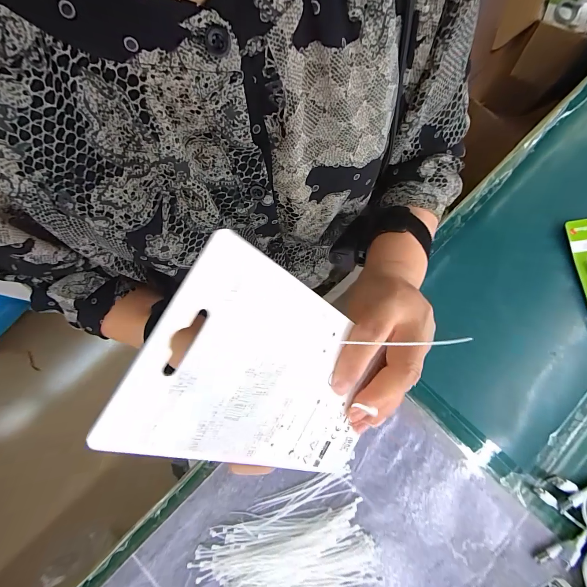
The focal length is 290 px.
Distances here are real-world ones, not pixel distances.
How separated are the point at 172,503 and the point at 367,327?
1.042 ft

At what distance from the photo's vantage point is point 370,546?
32.1 cm

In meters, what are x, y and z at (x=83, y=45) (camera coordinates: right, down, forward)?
(-0.094, -0.111, 0.130)

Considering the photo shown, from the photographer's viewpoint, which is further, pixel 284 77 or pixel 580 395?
pixel 580 395

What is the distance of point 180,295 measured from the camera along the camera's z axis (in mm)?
118

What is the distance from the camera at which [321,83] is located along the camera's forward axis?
177 millimetres

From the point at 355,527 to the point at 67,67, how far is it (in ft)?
1.46

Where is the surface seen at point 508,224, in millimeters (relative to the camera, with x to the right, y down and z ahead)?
(316, -102, 429)

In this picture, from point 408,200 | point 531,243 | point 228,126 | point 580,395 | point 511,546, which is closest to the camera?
point 228,126

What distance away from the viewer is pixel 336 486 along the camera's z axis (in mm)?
337

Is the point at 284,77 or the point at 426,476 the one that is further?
the point at 426,476

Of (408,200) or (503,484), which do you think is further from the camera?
(503,484)

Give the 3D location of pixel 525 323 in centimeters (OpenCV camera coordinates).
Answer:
(31.4, 4.1, 39.4)

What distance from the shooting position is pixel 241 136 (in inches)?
6.79

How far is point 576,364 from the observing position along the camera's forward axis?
0.38 metres

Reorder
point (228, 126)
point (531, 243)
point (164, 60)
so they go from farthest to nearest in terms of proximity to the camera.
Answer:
point (531, 243) > point (228, 126) > point (164, 60)

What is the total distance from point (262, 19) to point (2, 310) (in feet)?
4.12

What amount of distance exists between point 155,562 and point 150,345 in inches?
13.71

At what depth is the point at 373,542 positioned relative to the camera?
0.32 meters

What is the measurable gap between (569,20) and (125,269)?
181.8 cm

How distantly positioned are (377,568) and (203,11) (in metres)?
0.48

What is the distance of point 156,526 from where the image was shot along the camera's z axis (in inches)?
12.65

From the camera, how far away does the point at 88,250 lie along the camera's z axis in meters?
0.24
